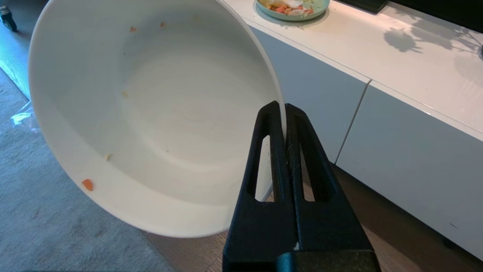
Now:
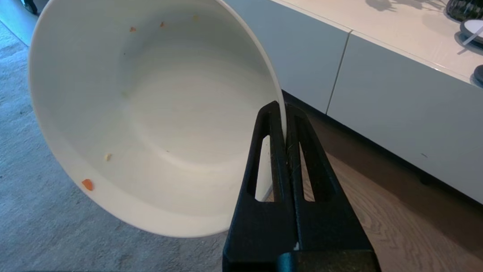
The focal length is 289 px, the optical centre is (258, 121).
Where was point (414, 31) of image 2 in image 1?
[446, 80]
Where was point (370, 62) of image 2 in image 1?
[392, 119]
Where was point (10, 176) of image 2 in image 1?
out of view
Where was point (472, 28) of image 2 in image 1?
out of view
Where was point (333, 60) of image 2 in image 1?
[345, 111]
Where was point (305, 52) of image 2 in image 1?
[313, 98]
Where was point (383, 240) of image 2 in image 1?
out of view
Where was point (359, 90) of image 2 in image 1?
[377, 146]
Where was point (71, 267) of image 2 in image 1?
out of view
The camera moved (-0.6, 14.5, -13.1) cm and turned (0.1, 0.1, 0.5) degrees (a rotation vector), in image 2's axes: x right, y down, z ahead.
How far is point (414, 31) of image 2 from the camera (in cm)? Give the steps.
Match in image 1: (446, 80)
Lens distortion: small
Without the rotation = (446, 80) rotated by (-0.1, -0.1, -0.5) degrees = (445, 79)
Parallax in y = 79 - 31 = 48 px
Pixels from centre = 79 - 121 = -42 px
Depth = (focal length * move down - pixels from centre * move ahead) / parallax = (289 * 14.5 - (-42) * (-13.1)) / 48 = (4190.5 - 550.2) / 48 = 3640.3 / 48 = 75.8 cm
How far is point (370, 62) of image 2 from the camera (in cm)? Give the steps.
Match in image 1: (392, 119)
Lens distortion: small
Without the rotation = (392, 119) rotated by (-0.1, -0.1, -0.5) degrees = (391, 118)
Parallax in y = 118 - 62 = 56 px
Pixels from centre = 118 - 121 = -3 px
Depth = (focal length * move down - pixels from centre * move ahead) / parallax = (289 * 14.5 - (-3) * (-13.1)) / 56 = (4190.5 - 39.3) / 56 = 4151.2 / 56 = 74.1 cm
